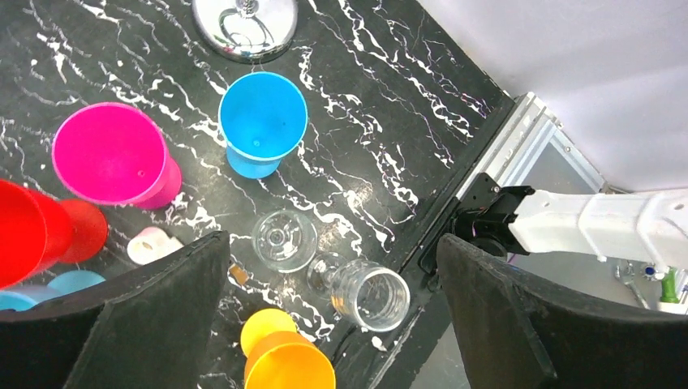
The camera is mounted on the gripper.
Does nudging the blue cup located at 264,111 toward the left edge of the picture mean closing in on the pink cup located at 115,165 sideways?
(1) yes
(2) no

1

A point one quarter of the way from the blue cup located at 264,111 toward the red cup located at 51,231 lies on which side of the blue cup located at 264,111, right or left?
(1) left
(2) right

1

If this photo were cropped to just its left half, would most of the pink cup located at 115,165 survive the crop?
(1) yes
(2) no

1

